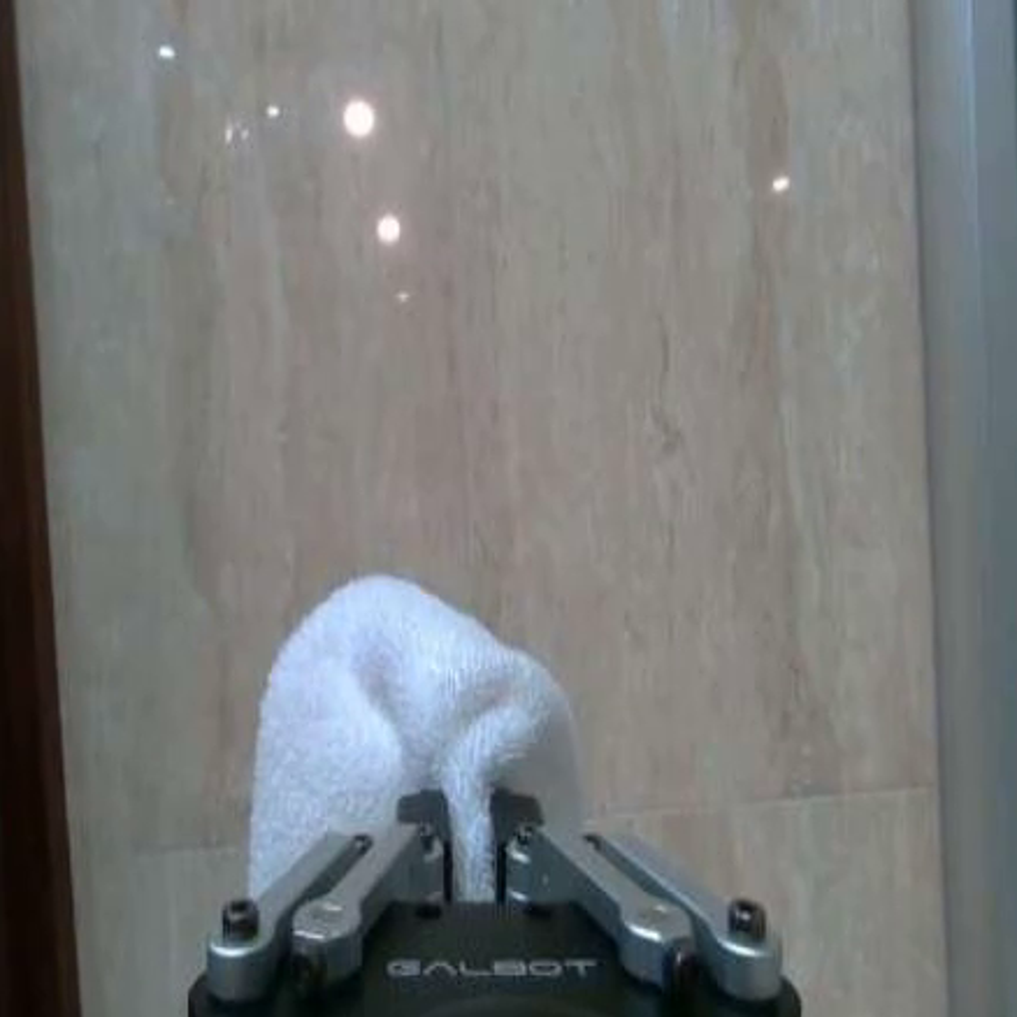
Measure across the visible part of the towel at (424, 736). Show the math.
True span ≈ 9.7 cm
Edges: (259, 733), (574, 740)
Span in pixels = √((574 - 259)² + (740 - 733)²) = 315 px
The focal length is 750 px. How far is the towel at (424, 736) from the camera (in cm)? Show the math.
Distance from the camera = focal length · true span / span in pixels = 750 · 9.7 / 315 = 23.1 cm
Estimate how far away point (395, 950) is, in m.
0.137
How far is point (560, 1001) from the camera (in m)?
0.123
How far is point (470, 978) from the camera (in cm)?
12.9
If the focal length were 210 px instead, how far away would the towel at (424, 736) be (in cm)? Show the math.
Distance from the camera = focal length · true span / span in pixels = 210 · 9.7 / 315 = 6.5 cm
